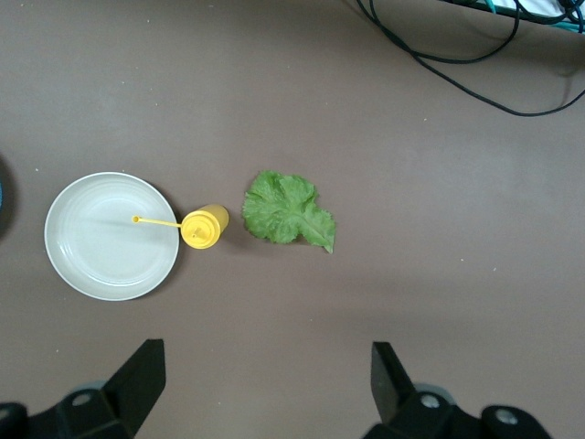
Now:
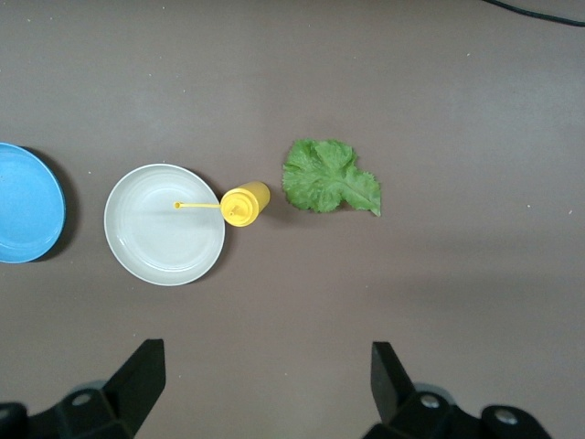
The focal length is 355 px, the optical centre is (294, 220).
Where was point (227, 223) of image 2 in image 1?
[183, 243]
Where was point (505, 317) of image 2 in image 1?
[432, 359]
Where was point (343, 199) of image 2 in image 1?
[299, 233]
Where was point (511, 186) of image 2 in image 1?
[449, 240]
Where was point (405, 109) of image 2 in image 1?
[366, 157]
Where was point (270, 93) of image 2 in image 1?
[242, 122]
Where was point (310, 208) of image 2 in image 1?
[266, 238]
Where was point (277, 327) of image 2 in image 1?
[217, 353]
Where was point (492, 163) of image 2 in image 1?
[435, 217]
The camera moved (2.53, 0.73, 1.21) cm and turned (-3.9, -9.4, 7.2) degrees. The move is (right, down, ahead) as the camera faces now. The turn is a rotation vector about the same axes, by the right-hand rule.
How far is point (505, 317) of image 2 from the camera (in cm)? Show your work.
In image 1: (432, 359)
Lens distortion: small
With the camera's turn undone = (432, 359) rotated by (3.9, 9.4, -7.2) degrees = (516, 319)
Parallax in x = 516 - 505 = 11 px
Pixels from centre = 516 - 294 = 222 px
Depth = (focal length * move right - pixels from centre * move ahead) / parallax = (355 * 2.53 - 222 * 1.21) / 11 = (898.15 - 268.62) / 11 = 629.53 / 11 = 57.2 cm
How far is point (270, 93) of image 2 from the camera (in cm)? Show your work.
In image 1: (242, 122)
Lens distortion: small
With the camera's turn undone = (242, 122) rotated by (3.9, 9.4, -7.2) degrees = (287, 101)
Parallax in x = 287 - 270 = 17 px
Pixels from centre = 287 - 294 = -7 px
Depth = (focal length * move right - pixels from centre * move ahead) / parallax = (355 * 2.53 - (-7) * 1.21) / 17 = (898.15 - (-8.47)) / 17 = 906.62 / 17 = 53.3 cm
